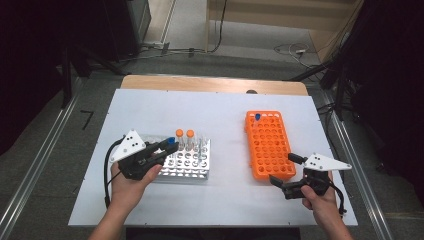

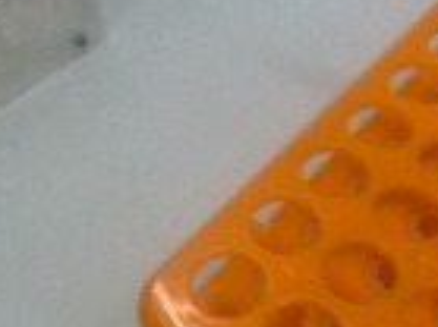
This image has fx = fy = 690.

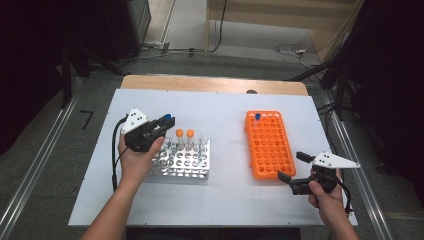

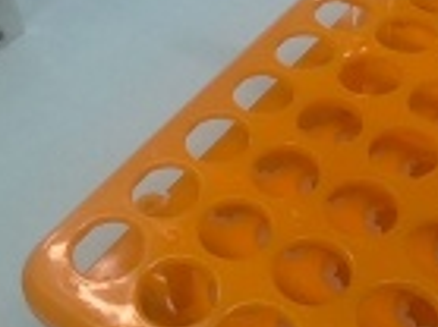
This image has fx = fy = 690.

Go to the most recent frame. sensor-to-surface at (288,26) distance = 22.3 centimeters
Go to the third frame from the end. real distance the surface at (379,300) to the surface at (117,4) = 22.1 centimeters
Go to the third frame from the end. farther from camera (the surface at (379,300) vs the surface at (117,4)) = the surface at (117,4)
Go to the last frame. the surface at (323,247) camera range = 16.6 centimeters
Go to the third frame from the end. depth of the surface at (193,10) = 32.5 centimeters
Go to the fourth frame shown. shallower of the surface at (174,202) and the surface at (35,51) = the surface at (174,202)
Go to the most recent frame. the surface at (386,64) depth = 20.7 centimeters
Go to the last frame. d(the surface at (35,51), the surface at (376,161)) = 18.1 centimeters
